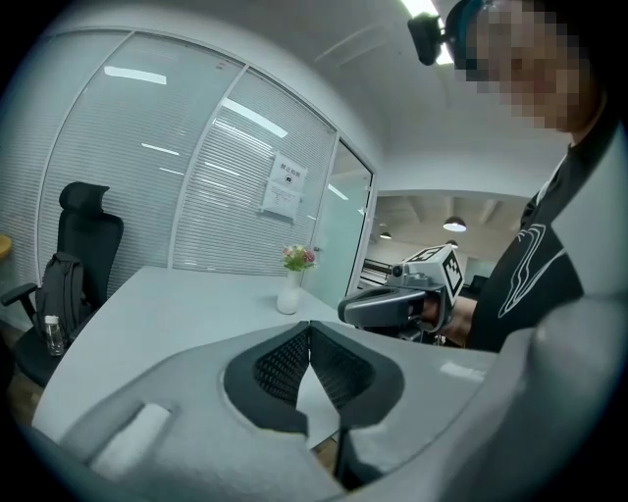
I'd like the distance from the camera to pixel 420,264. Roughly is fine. 7 in
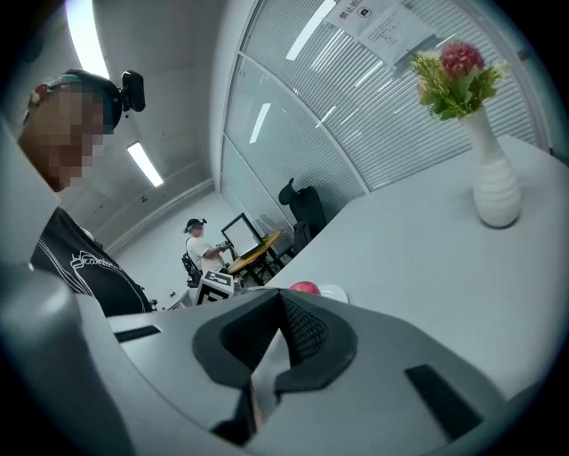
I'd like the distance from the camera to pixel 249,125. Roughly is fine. 49 in
